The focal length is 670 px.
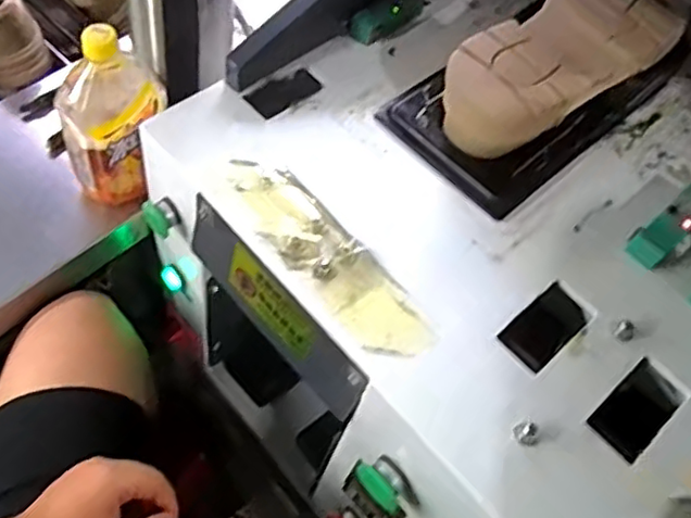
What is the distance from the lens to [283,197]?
1.844 ft

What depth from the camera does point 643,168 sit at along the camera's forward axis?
647 mm

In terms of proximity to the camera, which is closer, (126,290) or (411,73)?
(411,73)

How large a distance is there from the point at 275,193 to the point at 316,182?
0.041 meters

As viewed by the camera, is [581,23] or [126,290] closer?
[581,23]

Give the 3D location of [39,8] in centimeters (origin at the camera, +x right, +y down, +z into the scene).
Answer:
(-61.0, -49.9, 123.8)

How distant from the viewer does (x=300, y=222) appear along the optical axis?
55.0 cm

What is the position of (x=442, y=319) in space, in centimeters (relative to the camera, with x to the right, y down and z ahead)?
(7.1, 4.4, 53.1)

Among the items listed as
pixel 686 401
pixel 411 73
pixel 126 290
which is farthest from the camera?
pixel 126 290

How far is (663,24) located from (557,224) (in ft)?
0.697

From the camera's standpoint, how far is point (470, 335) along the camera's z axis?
20.85 inches

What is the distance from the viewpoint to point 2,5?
73.8 centimetres

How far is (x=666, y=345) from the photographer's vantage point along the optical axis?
54.9 cm

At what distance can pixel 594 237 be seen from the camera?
0.592 m

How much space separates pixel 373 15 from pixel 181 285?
0.362 metres

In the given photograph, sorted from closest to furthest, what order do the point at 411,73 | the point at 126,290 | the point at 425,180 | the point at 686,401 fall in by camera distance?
1. the point at 686,401
2. the point at 425,180
3. the point at 411,73
4. the point at 126,290

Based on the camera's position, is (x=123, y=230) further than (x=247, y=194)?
Yes

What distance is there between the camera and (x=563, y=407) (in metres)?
0.513

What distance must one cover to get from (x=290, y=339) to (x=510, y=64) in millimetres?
291

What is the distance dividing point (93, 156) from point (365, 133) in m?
0.263

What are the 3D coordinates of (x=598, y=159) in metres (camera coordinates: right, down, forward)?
(0.227, -0.094, 0.642)

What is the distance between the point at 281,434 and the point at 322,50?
46.2 centimetres

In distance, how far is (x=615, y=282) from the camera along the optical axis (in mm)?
569
